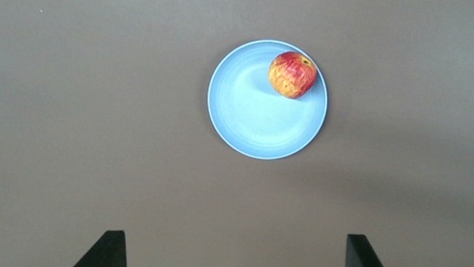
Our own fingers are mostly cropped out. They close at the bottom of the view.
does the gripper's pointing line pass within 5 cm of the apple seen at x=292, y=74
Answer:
No.
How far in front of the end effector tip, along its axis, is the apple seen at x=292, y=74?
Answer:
About 40.7 cm along the axis.
